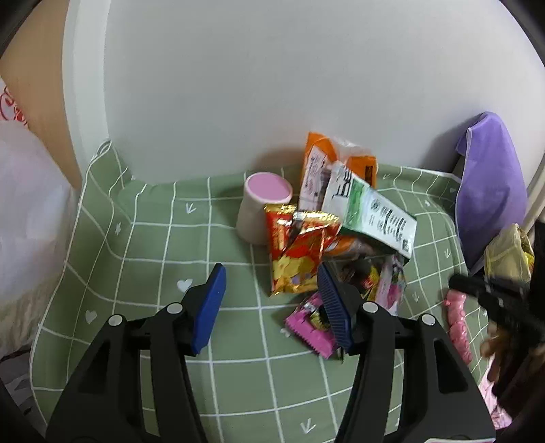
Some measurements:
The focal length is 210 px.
What is the distance between the camera and the pink wrapper at (308, 327)?
[a] 32.8 inches [b] 11.4 inches [c] 19.3 inches [d] 6.7 inches
[d] 6.7 inches
is the white wall at (272, 85) closer than 4.4 inches to the camera
[a] No [b] Yes
[a] No
Tell me how far into the scene the orange packet at (321, 163) sits, measured from the camera.
[a] 7.9 inches [b] 13.5 inches
[a] 7.9 inches
What's the z-distance of the green checked cloth at (136, 245) from the camera?
[a] 3.8 inches [b] 15.9 inches [c] 7.7 inches [d] 32.8 inches
[c] 7.7 inches
Where along the depth axis is the white cup at (258, 208), counting from the camera?
[a] 7.8 inches [b] 2.2 inches [c] 5.1 inches [d] 3.3 inches
[a] 7.8 inches
What's the range from the camera to the point at (300, 393)?
[a] 5.2 inches [b] 8.3 inches
[a] 5.2 inches
Depth estimate for the point at (226, 351), please.
[a] 5.9 inches [b] 1.9 inches [c] 3.3 inches
[a] 5.9 inches
